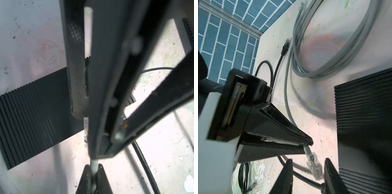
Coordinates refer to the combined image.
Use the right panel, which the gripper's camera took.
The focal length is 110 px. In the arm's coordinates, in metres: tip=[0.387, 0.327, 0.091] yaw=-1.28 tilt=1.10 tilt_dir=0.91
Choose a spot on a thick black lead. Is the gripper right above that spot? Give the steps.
Thick black lead: pixel (305, 177)
Where the gripper would land: (315, 162)
Error right in the picture ≈ -0.081 m
Error up in the picture ≈ -0.036 m
Picture right, in the arm's axes = (cos(yaw), sin(yaw)) = (cos(-1.28), sin(-1.28)) = (0.287, -0.958)
Picture up, in the arm's axes = (-sin(yaw), cos(yaw)) = (0.958, 0.287)
Move = error right · picture right + error up · picture up = -0.081 · (0.287, -0.958) + (-0.036) · (0.958, 0.287) = (-0.058, 0.067) m
Target = tip + move = (0.387, 0.327) + (-0.058, 0.067) = (0.329, 0.394) m
Length of the move = √((-0.058)² + 0.067²) = 0.089 m
Lined up (within 0.02 m)? 0.089 ≥ 0.02, so no
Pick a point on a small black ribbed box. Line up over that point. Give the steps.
Small black ribbed box: pixel (372, 126)
Where the gripper would land: (315, 162)
Error right in the picture ≈ 0.043 m
Error up in the picture ≈ 0.030 m
Picture right, in the arm's axes = (cos(yaw), sin(yaw)) = (cos(-1.28), sin(-1.28)) = (0.287, -0.958)
Picture up, in the arm's axes = (-sin(yaw), cos(yaw)) = (0.958, 0.287)
Move = error right · picture right + error up · picture up = 0.043 · (0.287, -0.958) + 0.030 · (0.958, 0.287) = (0.041, -0.033) m
Target = tip + move = (0.387, 0.327) + (0.041, -0.033) = (0.428, 0.294) m
Length of the move = √(0.041² + (-0.033)²) = 0.053 m
Lined up already (within 0.02 m)? 0.053 ≥ 0.02, so no
